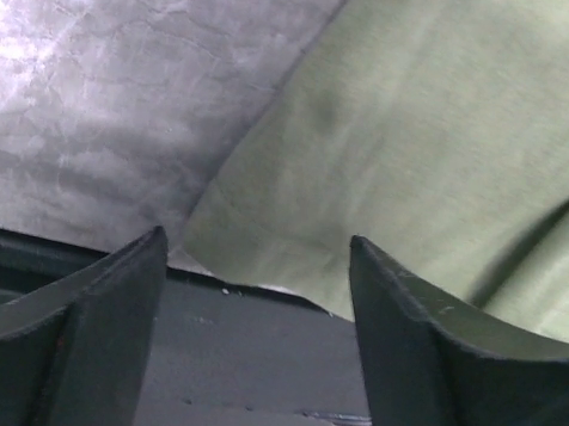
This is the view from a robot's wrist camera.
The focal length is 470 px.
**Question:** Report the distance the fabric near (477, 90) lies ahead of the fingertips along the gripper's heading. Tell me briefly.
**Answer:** 0.032 m forward.

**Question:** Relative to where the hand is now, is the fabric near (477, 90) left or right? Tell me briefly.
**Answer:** Should be right.

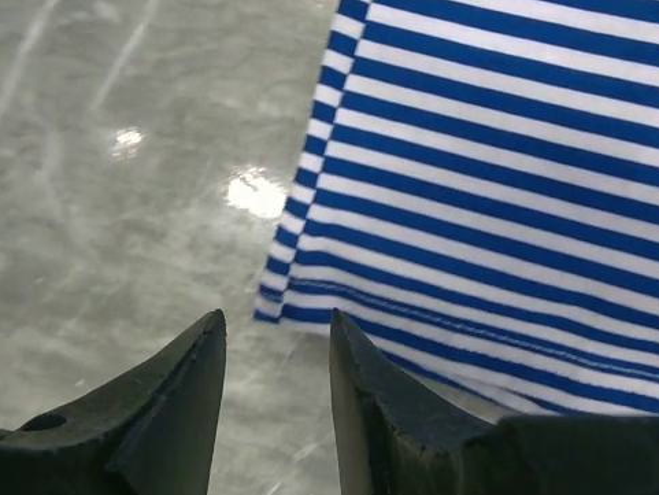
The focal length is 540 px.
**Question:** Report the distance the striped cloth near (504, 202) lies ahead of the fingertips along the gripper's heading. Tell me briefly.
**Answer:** 0.032 m forward.

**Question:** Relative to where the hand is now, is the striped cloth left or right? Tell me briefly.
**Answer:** Should be right.

